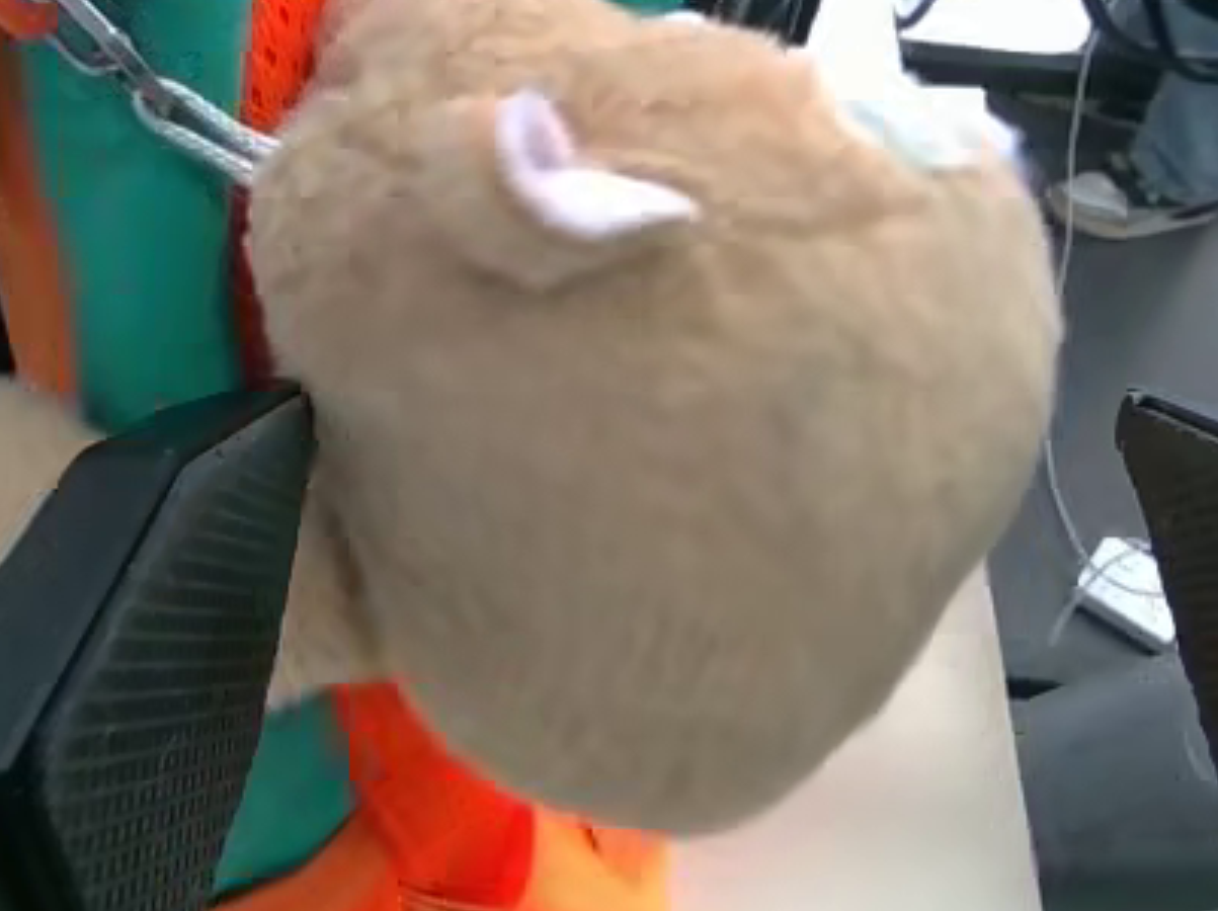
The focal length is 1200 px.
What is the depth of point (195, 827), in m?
0.07
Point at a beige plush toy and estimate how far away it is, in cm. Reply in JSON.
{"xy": [672, 335], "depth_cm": 9.0}
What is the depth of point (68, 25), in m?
0.10
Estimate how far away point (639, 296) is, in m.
0.09
